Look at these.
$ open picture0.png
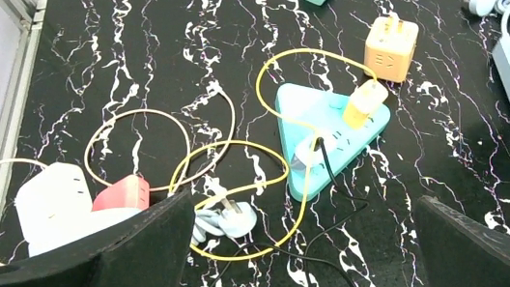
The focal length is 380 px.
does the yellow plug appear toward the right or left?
right

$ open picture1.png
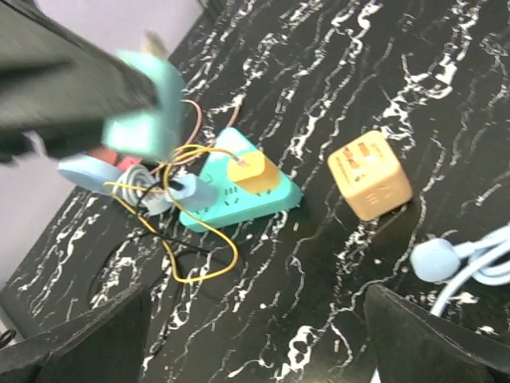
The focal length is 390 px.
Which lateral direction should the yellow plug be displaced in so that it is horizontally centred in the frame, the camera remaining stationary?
left

